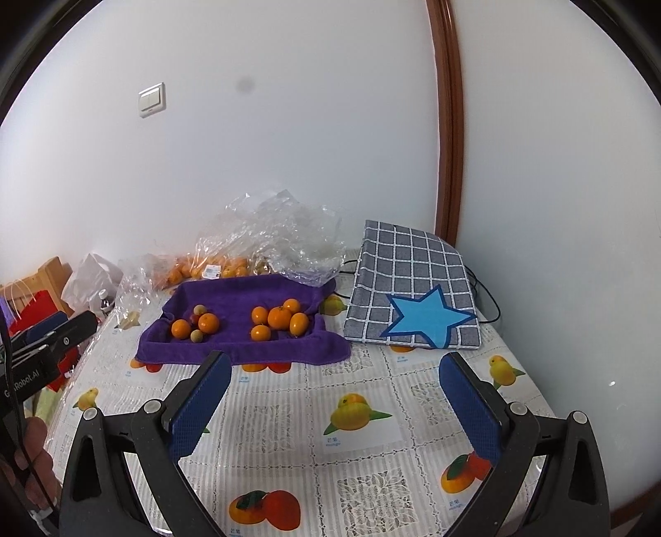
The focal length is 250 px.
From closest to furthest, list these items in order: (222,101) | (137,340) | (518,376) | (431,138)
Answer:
(518,376), (137,340), (222,101), (431,138)

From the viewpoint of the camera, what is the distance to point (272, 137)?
557 millimetres

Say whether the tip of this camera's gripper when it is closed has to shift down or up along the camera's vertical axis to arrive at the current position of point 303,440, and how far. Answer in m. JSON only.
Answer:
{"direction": "down", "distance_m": 0.161}

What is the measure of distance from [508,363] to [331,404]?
295 millimetres

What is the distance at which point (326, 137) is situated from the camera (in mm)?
574

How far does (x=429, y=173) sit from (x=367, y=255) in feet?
1.116

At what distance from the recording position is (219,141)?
53.8 centimetres

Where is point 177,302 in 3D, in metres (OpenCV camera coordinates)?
(-0.350, 0.045, 0.488)

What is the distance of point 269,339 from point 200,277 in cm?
33.0

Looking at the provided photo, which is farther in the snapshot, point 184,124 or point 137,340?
point 184,124

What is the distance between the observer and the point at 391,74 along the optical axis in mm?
491

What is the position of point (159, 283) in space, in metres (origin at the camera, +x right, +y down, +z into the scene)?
(-0.451, 0.005, 0.542)

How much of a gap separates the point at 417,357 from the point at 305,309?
0.232 meters

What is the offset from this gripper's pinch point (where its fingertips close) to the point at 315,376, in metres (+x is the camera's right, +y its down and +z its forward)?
(-0.030, 0.106, 0.235)

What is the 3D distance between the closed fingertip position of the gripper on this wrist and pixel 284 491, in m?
0.225

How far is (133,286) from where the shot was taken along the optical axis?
1.629 ft

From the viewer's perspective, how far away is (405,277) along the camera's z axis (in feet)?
1.683

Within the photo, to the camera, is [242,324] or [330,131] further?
[330,131]

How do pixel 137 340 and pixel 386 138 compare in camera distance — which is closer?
pixel 137 340

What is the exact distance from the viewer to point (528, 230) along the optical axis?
1.280 ft

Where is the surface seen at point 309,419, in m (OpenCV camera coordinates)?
(-0.034, 0.181, 0.301)

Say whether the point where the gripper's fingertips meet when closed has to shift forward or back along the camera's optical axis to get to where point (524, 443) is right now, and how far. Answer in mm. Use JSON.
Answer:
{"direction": "back", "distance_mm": 83}

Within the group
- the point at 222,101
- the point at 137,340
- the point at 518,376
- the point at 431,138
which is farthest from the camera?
the point at 431,138

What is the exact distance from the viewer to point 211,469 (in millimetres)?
224

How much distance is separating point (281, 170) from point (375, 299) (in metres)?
0.406

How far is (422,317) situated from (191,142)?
69.5 centimetres

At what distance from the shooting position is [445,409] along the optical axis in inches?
11.47
